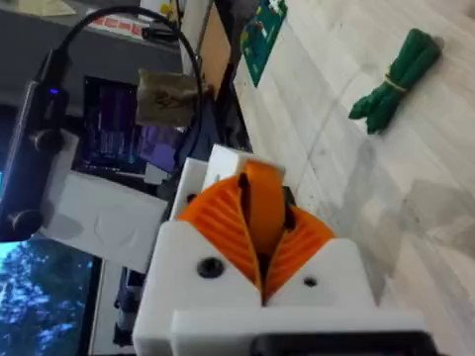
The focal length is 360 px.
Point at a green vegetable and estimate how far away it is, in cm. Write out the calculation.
Location: (396, 71)
Opposite edges: (365, 121), (430, 36)
Span in the image = sqrt((430 - 365)**2 + (121 - 36)**2) = 107 px
Physical span ~ 8.9 cm
Distance = focal length * physical span / span in the image = 360 * 8.9 / 107 = 29.9 cm
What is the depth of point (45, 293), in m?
3.114
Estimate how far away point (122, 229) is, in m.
0.286
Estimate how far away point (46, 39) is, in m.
2.510
